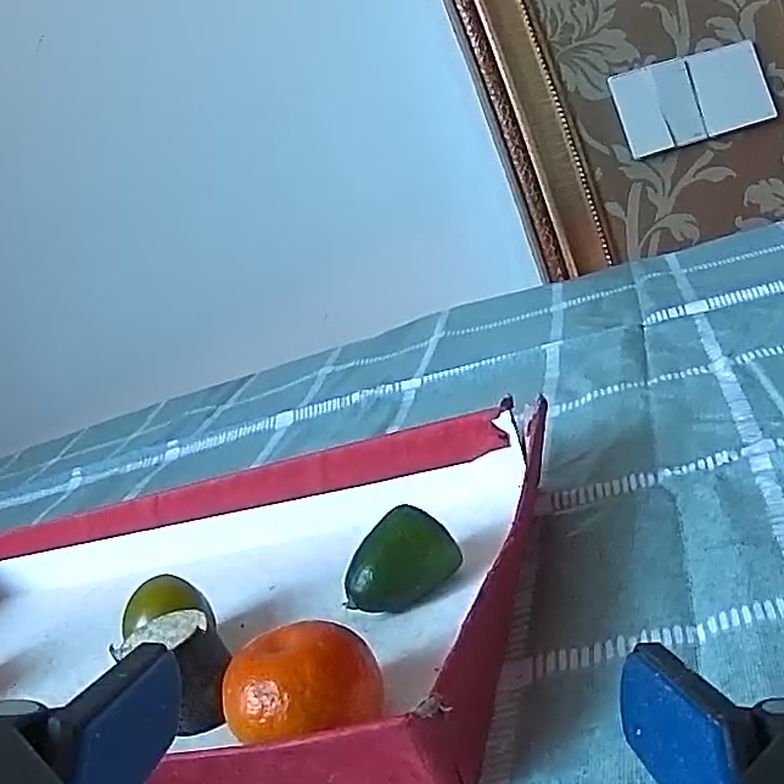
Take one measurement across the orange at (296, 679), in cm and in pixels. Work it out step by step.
Physical size ~ 4.4 cm
Endpoints: (222, 695), (377, 662)
Apparent size = sqrt((377 - 222)**2 + (695 - 662)**2) = 158 px
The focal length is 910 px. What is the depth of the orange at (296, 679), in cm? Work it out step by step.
Depth = focal length * physical size / apparent size = 910 * 4.4 / 158 = 25.3 cm
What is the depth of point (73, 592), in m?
0.42
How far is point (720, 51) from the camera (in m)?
0.85
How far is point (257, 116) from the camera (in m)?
0.90
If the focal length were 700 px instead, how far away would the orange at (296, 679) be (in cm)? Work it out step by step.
Depth = focal length * physical size / apparent size = 700 * 4.4 / 158 = 19.5 cm
